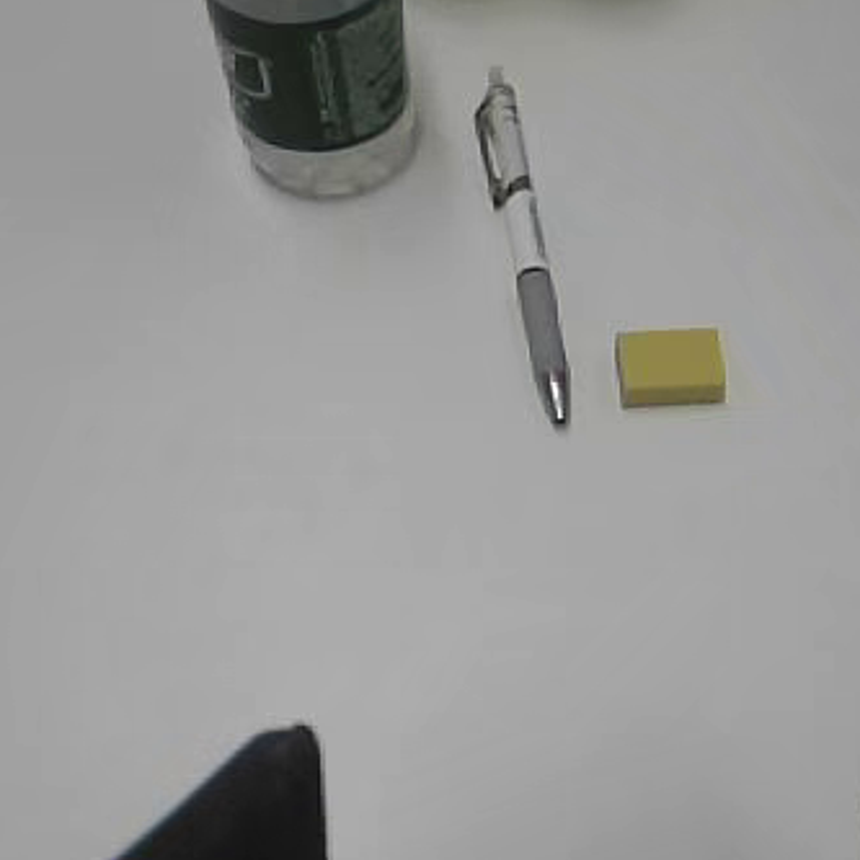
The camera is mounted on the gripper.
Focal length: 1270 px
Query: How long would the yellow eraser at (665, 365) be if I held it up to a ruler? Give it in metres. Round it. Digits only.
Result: 0.03
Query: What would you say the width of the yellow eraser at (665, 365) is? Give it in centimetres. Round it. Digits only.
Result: 2
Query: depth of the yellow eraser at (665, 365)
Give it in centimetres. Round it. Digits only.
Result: 39
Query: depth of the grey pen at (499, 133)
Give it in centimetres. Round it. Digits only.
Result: 43
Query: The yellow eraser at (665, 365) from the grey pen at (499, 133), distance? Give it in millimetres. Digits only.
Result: 110
